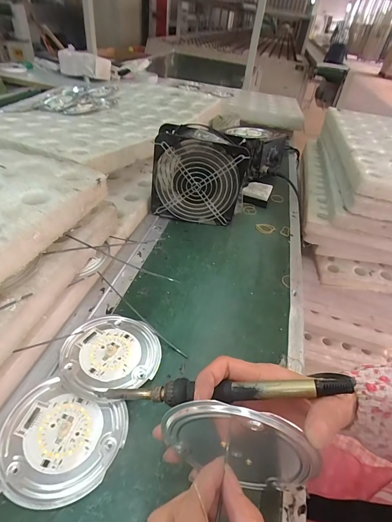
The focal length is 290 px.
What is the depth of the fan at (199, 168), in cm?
51.0
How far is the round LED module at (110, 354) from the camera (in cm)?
32.6
